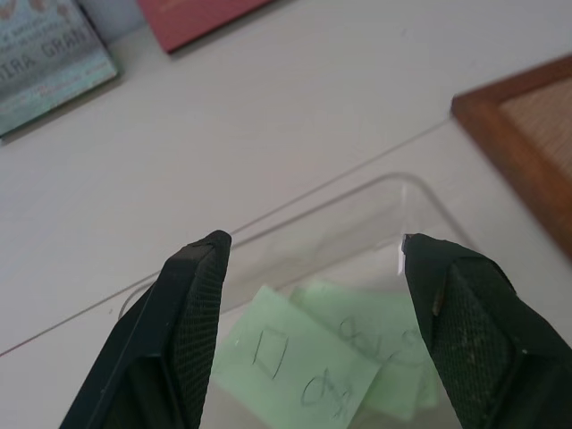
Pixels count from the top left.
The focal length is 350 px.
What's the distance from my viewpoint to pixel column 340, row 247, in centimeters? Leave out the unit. 19.7
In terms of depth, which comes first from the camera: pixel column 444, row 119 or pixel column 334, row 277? pixel column 334, row 277
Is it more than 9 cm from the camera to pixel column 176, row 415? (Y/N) N
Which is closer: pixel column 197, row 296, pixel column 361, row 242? pixel column 197, row 296
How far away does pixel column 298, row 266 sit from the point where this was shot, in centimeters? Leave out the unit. 19.8
